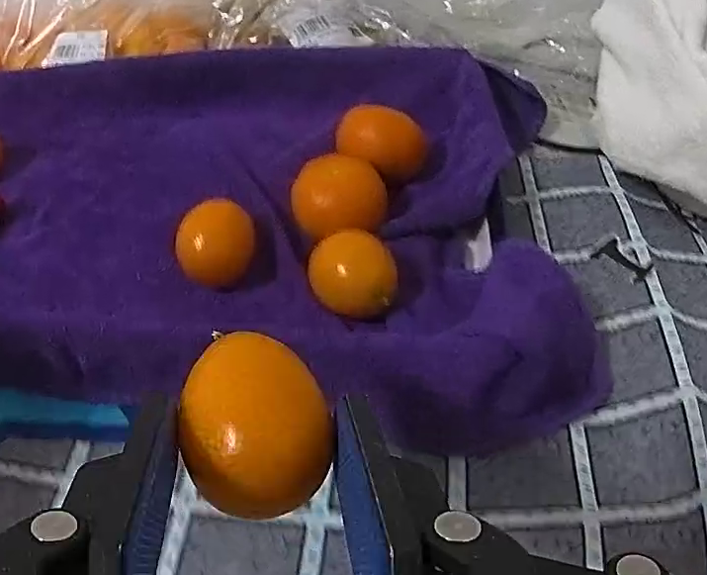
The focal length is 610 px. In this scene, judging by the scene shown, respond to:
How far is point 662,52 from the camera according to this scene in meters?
0.253

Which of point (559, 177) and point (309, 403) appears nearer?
point (309, 403)

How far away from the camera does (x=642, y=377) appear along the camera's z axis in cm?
20.1

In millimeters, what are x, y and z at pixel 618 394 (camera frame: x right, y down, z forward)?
(95, 38, 201)

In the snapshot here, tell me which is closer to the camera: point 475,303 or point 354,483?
point 354,483

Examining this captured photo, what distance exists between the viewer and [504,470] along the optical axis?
18.7 centimetres

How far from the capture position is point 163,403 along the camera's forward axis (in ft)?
0.355

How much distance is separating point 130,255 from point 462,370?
15.7 cm

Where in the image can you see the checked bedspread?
(689,375)

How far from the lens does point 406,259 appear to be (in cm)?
24.3

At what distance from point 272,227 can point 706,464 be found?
0.646 feet

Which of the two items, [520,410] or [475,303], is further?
[475,303]

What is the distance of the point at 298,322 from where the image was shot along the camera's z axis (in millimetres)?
225

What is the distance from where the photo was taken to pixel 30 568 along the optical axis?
6.4 centimetres

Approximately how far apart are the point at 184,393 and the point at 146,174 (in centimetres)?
21.5

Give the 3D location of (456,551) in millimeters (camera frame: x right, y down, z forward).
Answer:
(15, 36, 77)

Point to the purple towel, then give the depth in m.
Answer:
(145,138), 0.324 m

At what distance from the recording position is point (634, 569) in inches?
2.87

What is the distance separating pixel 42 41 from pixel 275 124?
22.2cm
